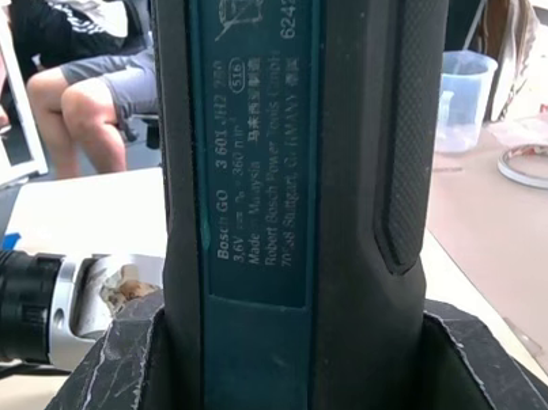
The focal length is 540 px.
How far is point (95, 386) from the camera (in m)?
0.07
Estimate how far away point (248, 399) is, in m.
0.07
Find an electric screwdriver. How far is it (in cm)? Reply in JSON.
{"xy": [299, 45], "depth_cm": 5.7}
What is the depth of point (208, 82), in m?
0.06
